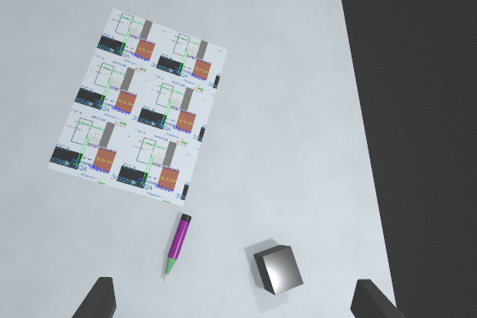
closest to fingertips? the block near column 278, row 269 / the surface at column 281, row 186 The block near column 278, row 269.
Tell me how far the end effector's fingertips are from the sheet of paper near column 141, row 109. 15.1 inches.
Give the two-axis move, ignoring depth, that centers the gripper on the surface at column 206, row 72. Left by 0.7 inches, up by 3.9 inches.
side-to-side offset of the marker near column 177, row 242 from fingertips Left by 2.3 inches.
